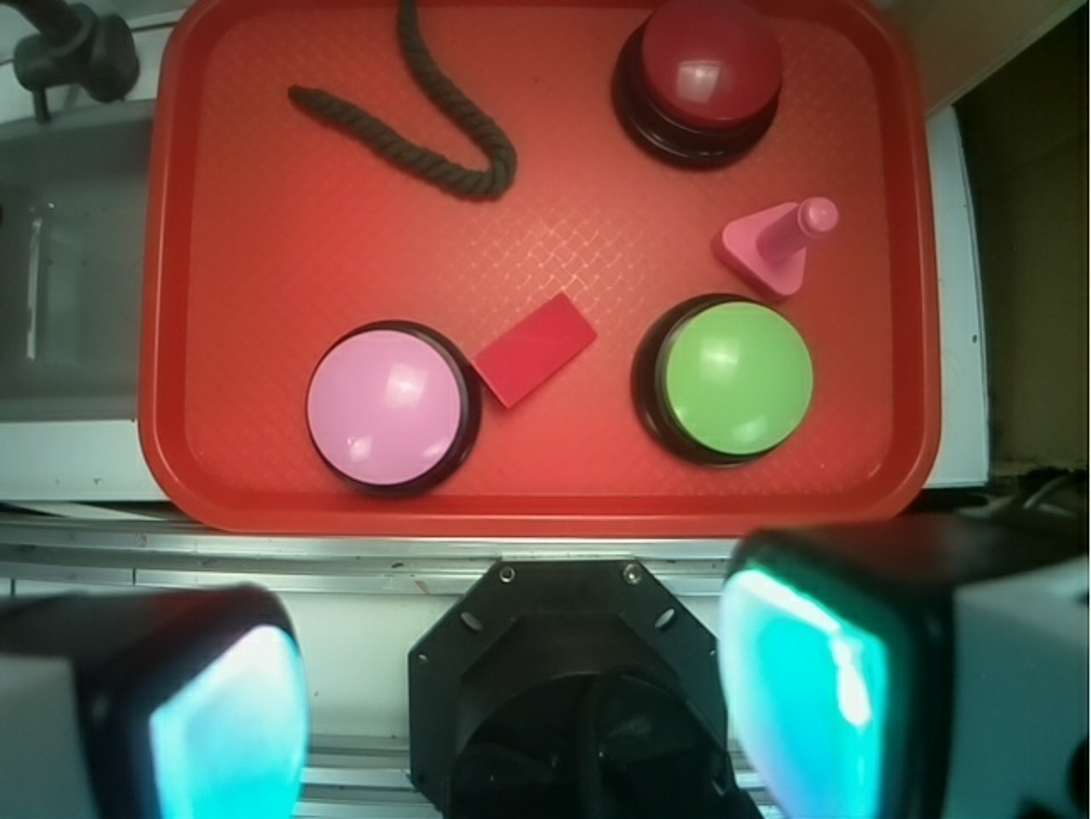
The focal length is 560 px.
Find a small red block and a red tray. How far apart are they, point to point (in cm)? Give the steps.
Small red block: at (532, 350), depth ≈ 27.6 cm
Red tray: at (207, 256), depth ≈ 28.5 cm
Difference across the image ≈ 17.7 cm
Depth difference = 28.5 - 27.6 = 0.9 cm
Straight-line distance = √(difference across the image² + depth difference²) = √(17.7² + 0.9²) = 17.7 cm
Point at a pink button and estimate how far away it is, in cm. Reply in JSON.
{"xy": [389, 408], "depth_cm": 24.6}
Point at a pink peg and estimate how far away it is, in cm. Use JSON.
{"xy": [776, 244], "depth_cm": 26.3}
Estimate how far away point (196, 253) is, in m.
0.28
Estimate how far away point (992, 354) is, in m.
0.29
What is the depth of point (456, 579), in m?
0.28
